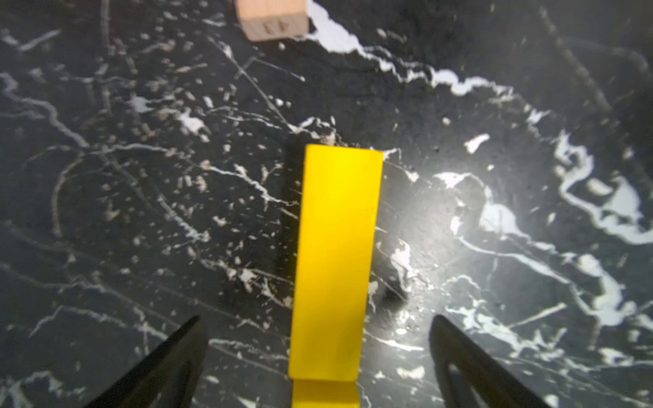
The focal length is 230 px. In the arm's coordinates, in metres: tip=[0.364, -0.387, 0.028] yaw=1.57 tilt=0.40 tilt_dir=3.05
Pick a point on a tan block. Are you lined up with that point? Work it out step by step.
Tan block: pixel (272, 21)
Where the gripper would land: (320, 327)
Offset right in the picture ≈ -0.017 m
Offset up in the picture ≈ 0.112 m
Picture right, in the arm's axes = (cos(yaw), sin(yaw)) = (cos(1.57), sin(1.57)) = (0.001, 1.000)
Picture up, in the arm's axes = (-sin(yaw), cos(yaw)) = (-1.000, 0.001)
Move = offset right * picture right + offset up * picture up = -0.017 * (0.001, 1.000) + 0.112 * (-1.000, 0.001) = (-0.112, -0.017) m
Goal = tip + move = (0.364, -0.387) + (-0.112, -0.017) = (0.252, -0.404) m
Distance to move = sqrt((-0.112)^2 + (-0.017)^2) = 0.113 m
Lined up (within 0.02 m)? 0.113 >= 0.02, so no
